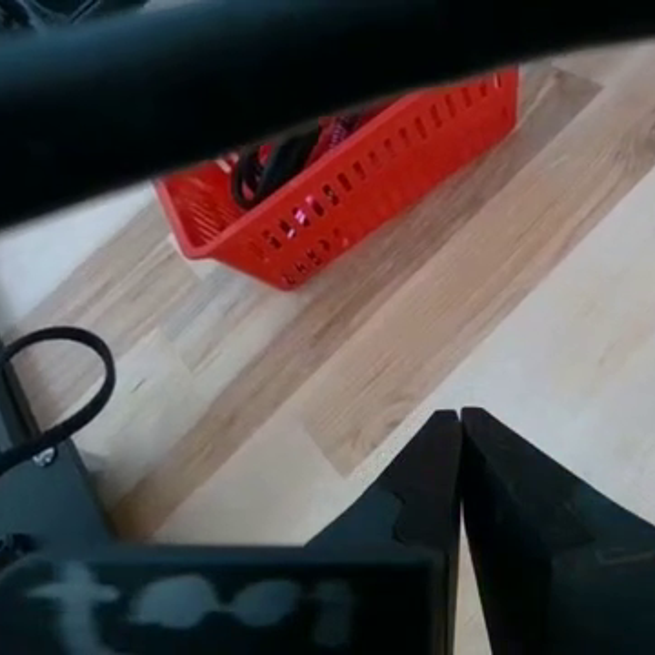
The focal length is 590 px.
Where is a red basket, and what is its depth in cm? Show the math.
Position in the image: (279, 242)
Opposite edges: (180, 249), (499, 141)
Span in pixels = sqrt((499 - 180)^2 + (249 - 141)^2) = 337 px
Physical span ≈ 14.0 cm
Distance = focal length * physical span / span in pixels = 590 * 14.0 / 337 = 24.5 cm
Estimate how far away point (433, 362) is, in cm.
22.4
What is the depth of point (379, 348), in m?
0.236
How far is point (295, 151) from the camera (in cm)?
26.6
